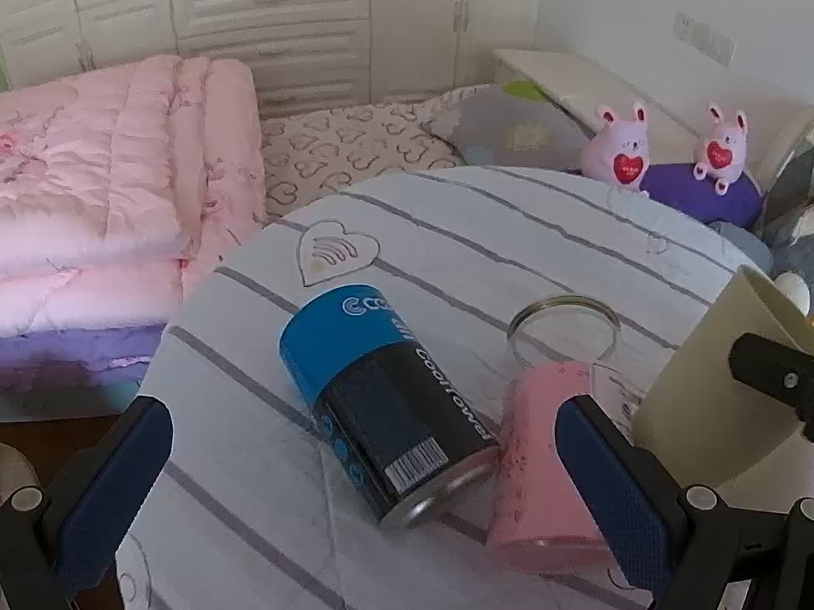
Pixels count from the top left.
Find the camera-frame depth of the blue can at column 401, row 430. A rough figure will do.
0.18 m
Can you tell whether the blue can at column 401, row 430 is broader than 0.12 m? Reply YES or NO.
NO
